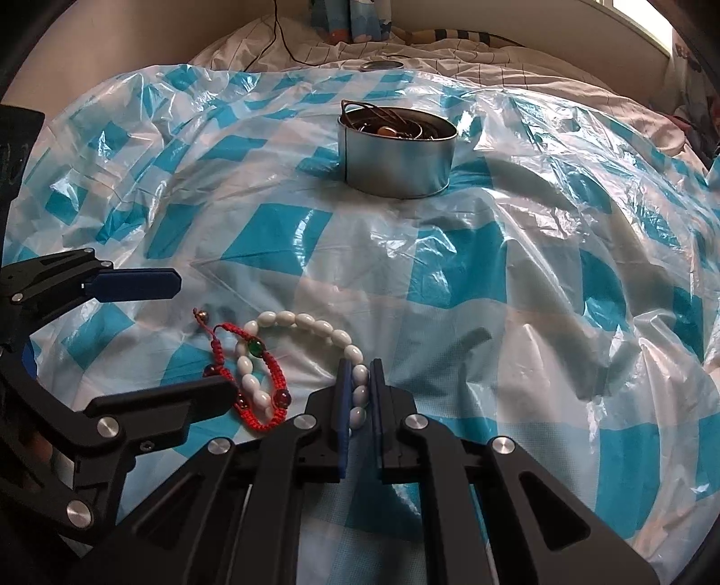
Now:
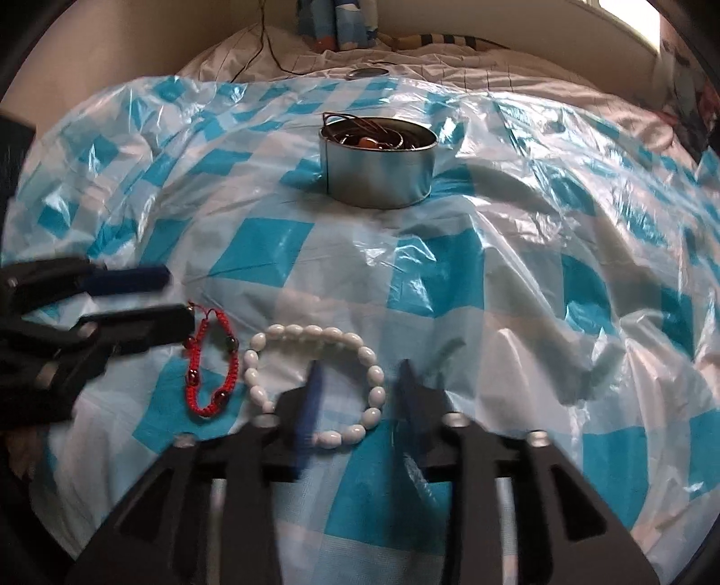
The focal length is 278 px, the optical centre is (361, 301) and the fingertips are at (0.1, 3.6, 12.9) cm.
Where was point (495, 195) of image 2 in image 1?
[514, 189]
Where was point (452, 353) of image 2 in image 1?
[475, 346]
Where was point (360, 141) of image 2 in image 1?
[379, 130]
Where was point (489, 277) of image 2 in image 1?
[511, 270]
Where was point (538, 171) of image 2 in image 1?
[556, 167]
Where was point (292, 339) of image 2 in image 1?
[303, 329]
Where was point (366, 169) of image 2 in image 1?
[386, 158]
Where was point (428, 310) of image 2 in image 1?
[449, 303]
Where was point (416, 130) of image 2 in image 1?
[434, 121]
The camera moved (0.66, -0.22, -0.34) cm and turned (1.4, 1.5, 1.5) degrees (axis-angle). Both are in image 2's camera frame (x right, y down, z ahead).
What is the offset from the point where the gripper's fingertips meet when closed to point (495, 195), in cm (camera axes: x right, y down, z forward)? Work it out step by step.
Match in image 1: (514, 189)
Lens distortion: too large to triangulate
Depth ≈ 18.2 cm
Right of the camera ≈ 10.2 cm
Down from the camera ≈ -8.0 cm
From the fingertips = (right, down, depth) − fingertips = (10.2, -8.0, 18.2) − (0.1, 3.6, 12.9) = (10.1, -11.6, 5.3) cm
Would closing now pinch that exact spot? no
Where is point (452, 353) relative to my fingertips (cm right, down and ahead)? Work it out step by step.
Match in image 1: (475, 346)
Lens distortion: too large to triangulate
Depth ≈ 11.9 cm
Right of the camera ≈ 4.1 cm
Down from the camera ≈ 2.3 cm
From the fingertips = (right, down, depth) − fingertips = (4.1, 2.3, 11.9) − (0.1, 3.6, 12.9) = (4.0, -1.3, -1.0) cm
Would closing now pinch that exact spot? maybe
